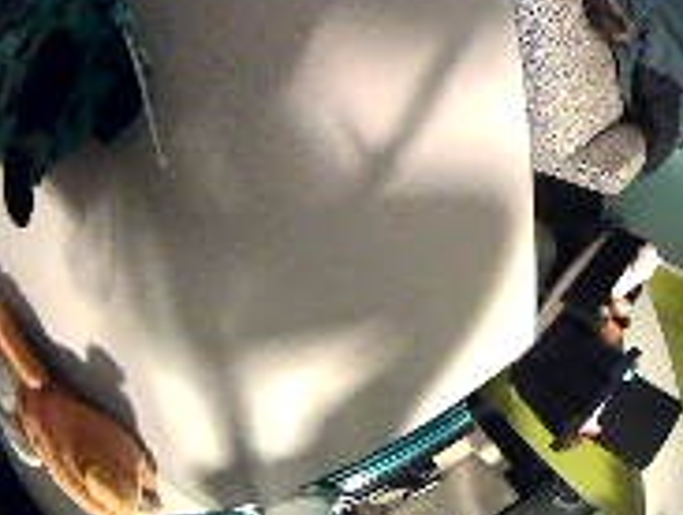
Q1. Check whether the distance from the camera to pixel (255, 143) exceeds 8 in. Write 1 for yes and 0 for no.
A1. 0

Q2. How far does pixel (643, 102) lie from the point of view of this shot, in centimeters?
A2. approximately 38.5 cm

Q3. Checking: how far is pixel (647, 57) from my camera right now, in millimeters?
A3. approximately 321 mm

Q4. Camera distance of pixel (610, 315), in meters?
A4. approximately 0.651 m

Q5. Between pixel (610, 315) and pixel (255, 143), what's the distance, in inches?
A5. approximately 43.0 in

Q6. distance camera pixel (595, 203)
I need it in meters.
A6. approximately 1.259 m

